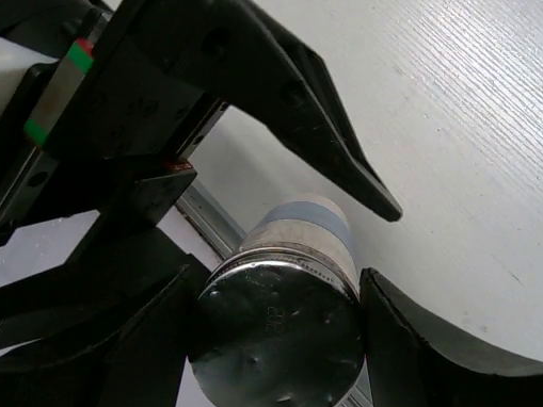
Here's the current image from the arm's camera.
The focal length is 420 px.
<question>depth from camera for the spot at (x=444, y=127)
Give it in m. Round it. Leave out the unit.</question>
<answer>0.35</answer>
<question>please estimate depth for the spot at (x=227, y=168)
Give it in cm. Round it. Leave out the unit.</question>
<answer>43</answer>
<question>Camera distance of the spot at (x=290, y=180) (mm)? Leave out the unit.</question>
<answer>402</answer>
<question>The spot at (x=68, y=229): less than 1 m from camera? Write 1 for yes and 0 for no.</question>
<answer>1</answer>
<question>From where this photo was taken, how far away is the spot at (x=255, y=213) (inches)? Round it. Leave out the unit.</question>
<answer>16</answer>
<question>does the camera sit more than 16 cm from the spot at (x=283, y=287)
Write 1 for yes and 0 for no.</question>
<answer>0</answer>
